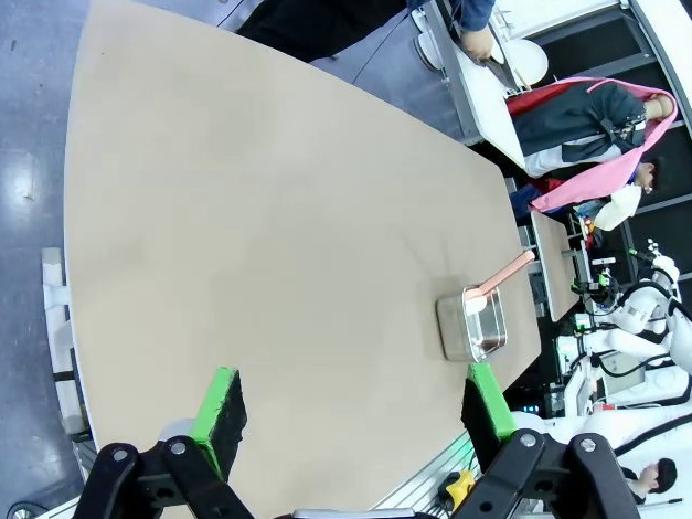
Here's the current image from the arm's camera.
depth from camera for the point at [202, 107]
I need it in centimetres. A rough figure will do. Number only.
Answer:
38
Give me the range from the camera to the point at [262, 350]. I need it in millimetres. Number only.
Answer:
369
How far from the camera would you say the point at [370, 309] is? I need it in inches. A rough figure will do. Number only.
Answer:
20
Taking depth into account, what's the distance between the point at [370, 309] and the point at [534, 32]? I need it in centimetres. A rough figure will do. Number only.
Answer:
559
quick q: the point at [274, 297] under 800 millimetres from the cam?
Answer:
yes
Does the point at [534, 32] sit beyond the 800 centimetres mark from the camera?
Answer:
no
